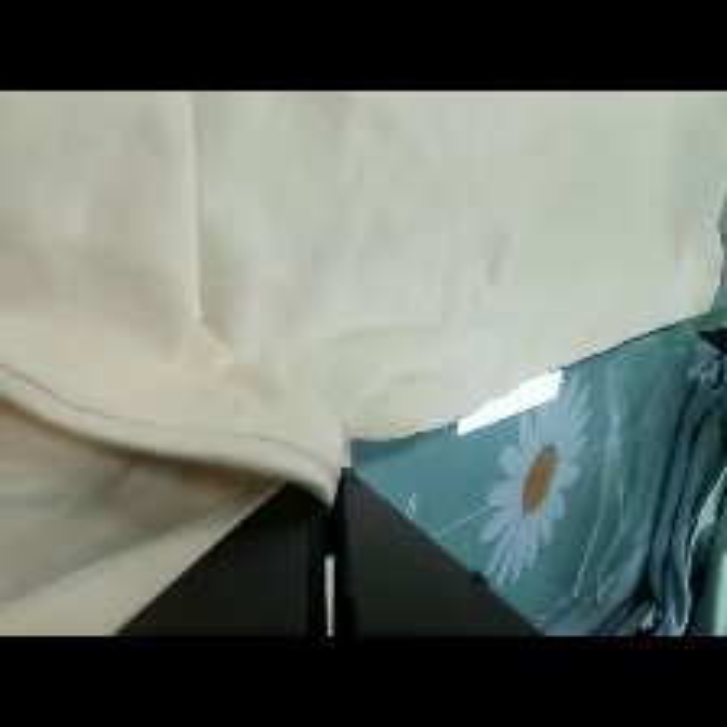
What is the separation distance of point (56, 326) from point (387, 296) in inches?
4.86

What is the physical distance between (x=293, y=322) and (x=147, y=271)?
2.40 inches

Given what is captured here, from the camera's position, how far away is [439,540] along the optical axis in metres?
0.34

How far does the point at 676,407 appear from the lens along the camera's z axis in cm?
60.1

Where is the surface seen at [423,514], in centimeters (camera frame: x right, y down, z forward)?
(3.5, 5.8, 32.6)

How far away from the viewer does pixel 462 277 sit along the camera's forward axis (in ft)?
0.96

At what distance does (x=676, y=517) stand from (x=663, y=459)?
10.5 centimetres

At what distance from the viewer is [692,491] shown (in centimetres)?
69.5

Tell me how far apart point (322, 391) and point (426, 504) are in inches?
4.22

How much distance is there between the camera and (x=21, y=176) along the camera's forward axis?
0.491ft

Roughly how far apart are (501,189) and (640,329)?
0.22 meters

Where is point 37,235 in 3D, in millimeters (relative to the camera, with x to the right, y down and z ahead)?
(-60, -28, 155)

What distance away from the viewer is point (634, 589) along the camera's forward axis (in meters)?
0.66

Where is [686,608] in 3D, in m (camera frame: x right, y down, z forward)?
(0.323, 0.217, 0.726)

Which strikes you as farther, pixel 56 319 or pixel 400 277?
pixel 400 277

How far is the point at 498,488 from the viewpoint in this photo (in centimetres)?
37.9

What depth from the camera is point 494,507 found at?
38.1cm

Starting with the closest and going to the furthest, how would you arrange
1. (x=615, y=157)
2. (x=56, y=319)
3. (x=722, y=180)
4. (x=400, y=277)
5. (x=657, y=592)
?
(x=56, y=319) → (x=400, y=277) → (x=615, y=157) → (x=722, y=180) → (x=657, y=592)

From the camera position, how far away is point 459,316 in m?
0.30

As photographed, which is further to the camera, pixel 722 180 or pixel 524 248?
pixel 722 180

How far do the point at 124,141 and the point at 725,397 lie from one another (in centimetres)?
63.6

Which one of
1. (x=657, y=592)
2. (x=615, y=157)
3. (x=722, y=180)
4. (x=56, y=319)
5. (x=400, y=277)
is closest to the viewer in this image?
(x=56, y=319)

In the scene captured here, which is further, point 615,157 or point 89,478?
point 615,157
